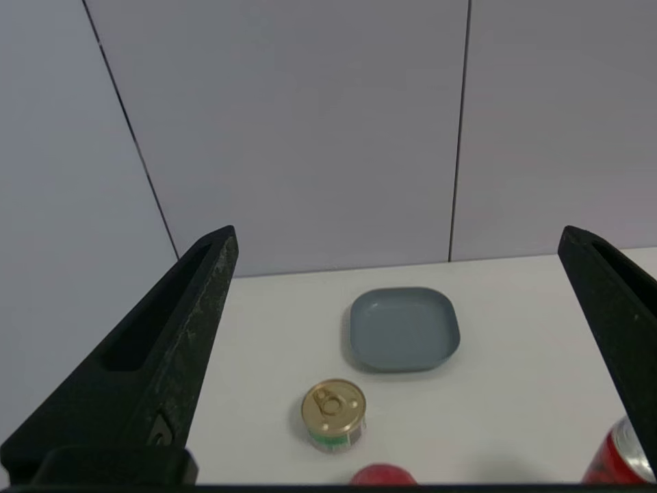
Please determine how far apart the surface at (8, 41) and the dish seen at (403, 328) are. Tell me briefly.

About 18.9 inches.

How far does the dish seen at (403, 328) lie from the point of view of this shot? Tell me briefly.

21.9 inches from the camera.

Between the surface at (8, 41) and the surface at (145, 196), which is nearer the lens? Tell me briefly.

I'd say the surface at (8, 41).

